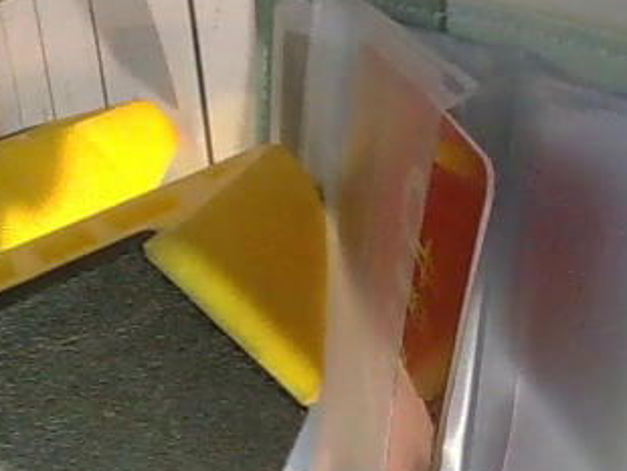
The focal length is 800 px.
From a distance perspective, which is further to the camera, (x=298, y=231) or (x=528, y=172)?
(x=298, y=231)

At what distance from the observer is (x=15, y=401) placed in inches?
3.93

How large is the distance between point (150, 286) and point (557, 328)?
54 millimetres

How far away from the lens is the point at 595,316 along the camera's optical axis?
9.9cm

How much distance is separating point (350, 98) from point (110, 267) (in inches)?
1.94

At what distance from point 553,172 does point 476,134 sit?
14mm

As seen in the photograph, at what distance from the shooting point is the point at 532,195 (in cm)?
10.5

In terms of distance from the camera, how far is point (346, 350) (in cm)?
13.5

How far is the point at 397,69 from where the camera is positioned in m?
0.115

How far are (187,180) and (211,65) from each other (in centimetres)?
8.0

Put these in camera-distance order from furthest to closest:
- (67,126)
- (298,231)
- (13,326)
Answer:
(67,126) → (298,231) → (13,326)

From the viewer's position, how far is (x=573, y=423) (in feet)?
0.351

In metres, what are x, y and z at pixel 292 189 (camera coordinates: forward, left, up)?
(0.130, 0.003, 0.008)

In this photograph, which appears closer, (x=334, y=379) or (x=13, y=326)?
(x=13, y=326)

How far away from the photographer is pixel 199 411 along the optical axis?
0.361 feet

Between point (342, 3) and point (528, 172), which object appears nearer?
point (528, 172)

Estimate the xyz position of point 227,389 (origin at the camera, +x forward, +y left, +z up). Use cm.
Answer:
(11.1, 1.1, -2.1)

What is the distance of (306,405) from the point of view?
0.385ft

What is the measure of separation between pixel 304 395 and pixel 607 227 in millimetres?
49

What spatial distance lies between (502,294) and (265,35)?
8.2 cm

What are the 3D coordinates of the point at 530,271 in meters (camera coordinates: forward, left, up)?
(0.109, -0.030, -0.005)

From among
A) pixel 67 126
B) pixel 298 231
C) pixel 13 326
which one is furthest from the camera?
pixel 67 126

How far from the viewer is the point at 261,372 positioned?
0.113 metres
